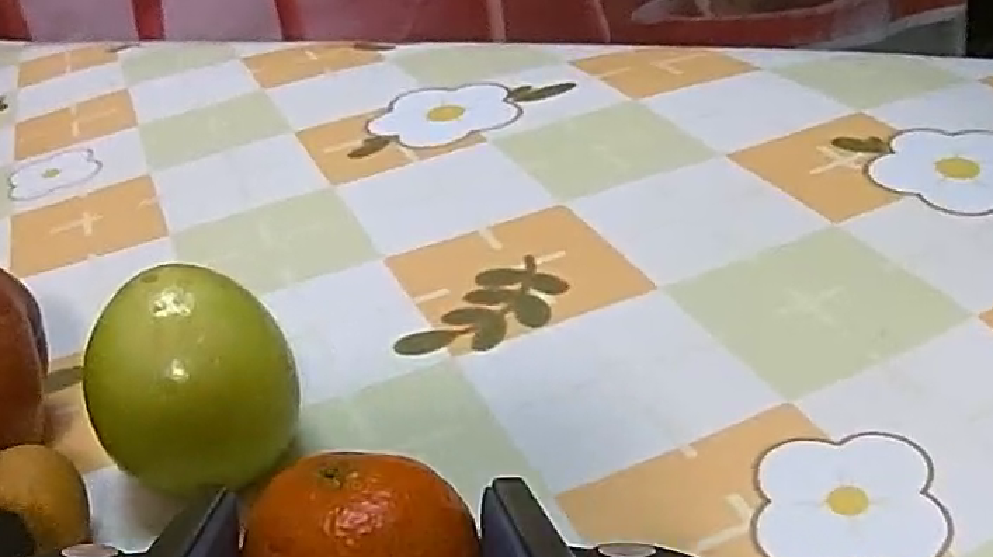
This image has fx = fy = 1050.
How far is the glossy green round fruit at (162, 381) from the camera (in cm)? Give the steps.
True size ≈ 4.4 cm
Edge pixels: (85, 392), (294, 364)
Size in the image = √((294 − 85)² + (392 − 364)²) = 211 px
Distance = focal length × true size ÷ size in the image = 1050 × 4.4 ÷ 211 = 21.9 cm
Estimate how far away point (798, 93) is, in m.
0.334
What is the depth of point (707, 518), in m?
0.184
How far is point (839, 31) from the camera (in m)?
1.056
